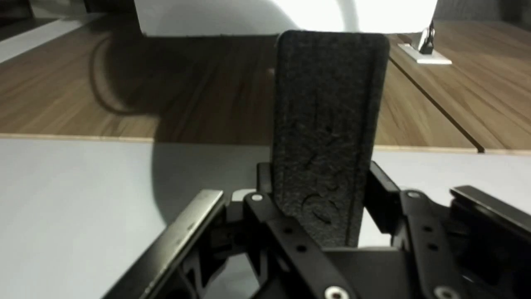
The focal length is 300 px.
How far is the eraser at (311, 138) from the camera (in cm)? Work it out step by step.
Real span ≈ 4.9 cm
Opposite edges: (273, 137), (373, 142)
Span in the image = √((373 − 273)² + (142 − 137)²) = 100 px
Distance = focal length × real span / span in the image = 300 × 4.9 / 100 = 14.7 cm
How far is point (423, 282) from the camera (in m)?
0.072
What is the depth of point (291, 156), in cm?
15.5
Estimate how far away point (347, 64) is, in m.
0.139
